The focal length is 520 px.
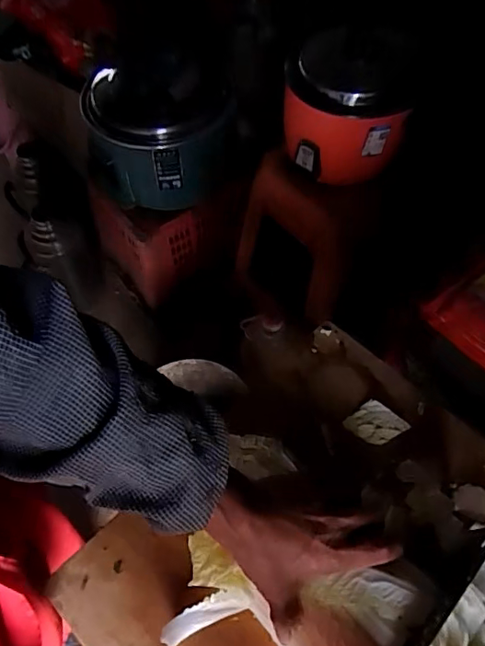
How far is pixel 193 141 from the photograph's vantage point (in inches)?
43.55

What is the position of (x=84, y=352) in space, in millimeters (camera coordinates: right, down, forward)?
(-99, 19, 315)

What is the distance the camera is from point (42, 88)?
144.5 cm

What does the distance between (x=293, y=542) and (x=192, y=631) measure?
12.8 cm

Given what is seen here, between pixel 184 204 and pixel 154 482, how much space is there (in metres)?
1.068

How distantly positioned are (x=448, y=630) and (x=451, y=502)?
11.1 centimetres

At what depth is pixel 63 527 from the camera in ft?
1.837

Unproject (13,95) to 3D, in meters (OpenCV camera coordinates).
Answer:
(-0.690, -0.681, 1.543)

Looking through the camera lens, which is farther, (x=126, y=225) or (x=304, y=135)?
(x=126, y=225)

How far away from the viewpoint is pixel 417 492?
1.560 ft

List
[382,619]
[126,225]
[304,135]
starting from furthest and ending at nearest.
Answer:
[126,225]
[304,135]
[382,619]

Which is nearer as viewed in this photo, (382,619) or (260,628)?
(382,619)

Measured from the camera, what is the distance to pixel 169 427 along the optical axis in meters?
0.331

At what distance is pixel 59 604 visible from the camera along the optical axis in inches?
16.69

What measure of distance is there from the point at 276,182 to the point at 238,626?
944mm

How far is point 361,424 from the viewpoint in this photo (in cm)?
51.7

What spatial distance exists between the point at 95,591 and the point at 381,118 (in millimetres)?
842

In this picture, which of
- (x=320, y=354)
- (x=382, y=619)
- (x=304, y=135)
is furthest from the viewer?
(x=304, y=135)

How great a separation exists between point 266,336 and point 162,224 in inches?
16.86

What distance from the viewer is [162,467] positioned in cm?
32.8

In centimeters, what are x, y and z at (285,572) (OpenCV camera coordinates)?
(3.1, 18.1, 36.5)

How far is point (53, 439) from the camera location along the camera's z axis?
0.320 m

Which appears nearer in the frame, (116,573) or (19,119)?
(116,573)
